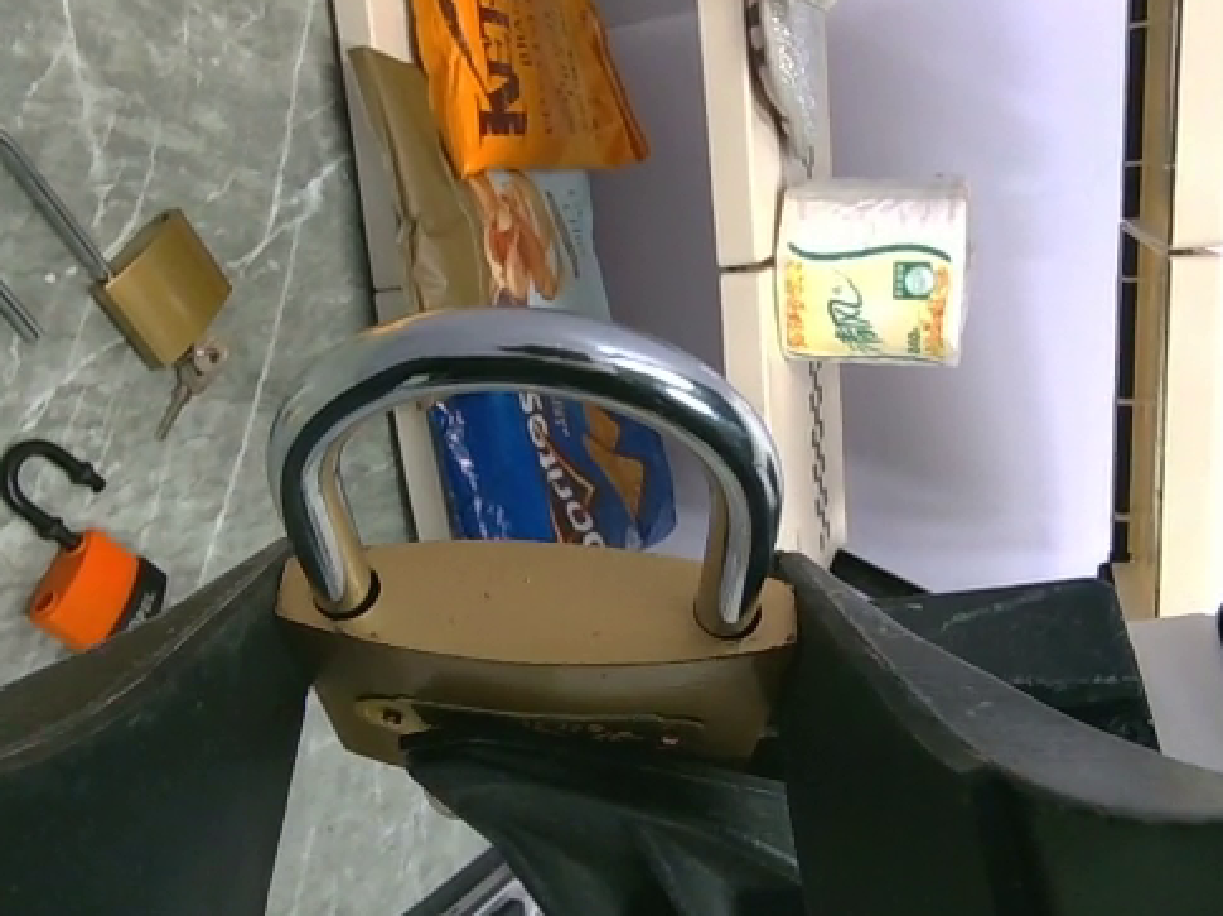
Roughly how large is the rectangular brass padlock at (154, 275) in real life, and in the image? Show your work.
Real span ~ 4.9 cm
Edges: (128, 243), (202, 336)
Span in the image = sqrt((202 - 128)**2 + (336 - 243)**2) = 119 px
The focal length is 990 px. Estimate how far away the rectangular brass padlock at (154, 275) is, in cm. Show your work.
Distance from the camera = focal length * real span / span in the image = 990 * 4.9 / 119 = 40.8 cm
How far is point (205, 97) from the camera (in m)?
0.461
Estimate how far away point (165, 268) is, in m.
0.422
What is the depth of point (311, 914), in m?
0.534
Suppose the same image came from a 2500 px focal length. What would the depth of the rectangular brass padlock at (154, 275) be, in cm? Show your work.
Distance from the camera = focal length * real span / span in the image = 2500 * 4.9 / 119 = 102.9 cm
